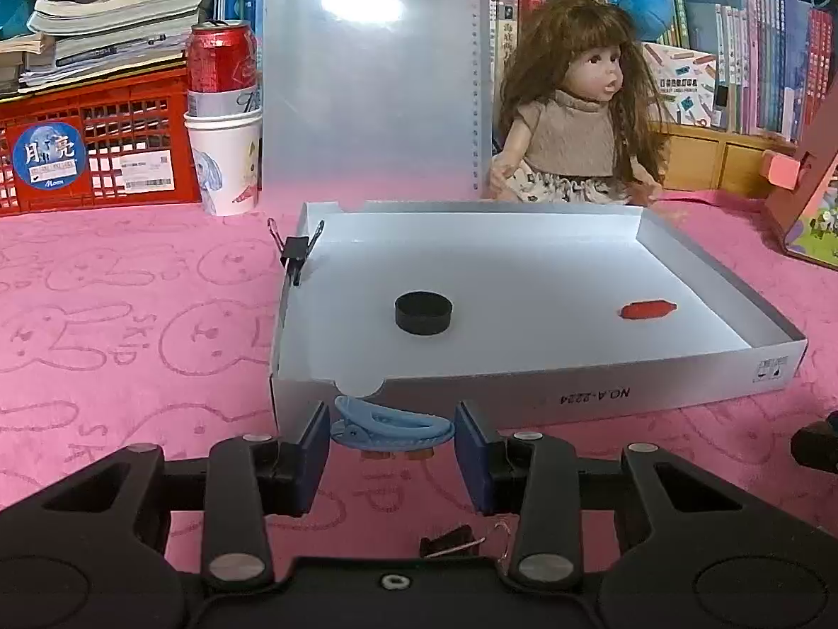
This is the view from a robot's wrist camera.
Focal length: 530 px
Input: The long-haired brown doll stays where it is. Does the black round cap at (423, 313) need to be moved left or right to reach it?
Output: right
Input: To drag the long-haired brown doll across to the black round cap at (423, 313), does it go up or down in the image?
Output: down
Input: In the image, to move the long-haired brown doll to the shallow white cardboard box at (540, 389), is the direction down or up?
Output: down
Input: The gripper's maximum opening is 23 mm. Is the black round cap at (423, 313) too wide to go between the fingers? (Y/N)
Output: Y
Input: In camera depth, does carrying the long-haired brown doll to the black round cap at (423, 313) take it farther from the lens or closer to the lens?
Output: closer
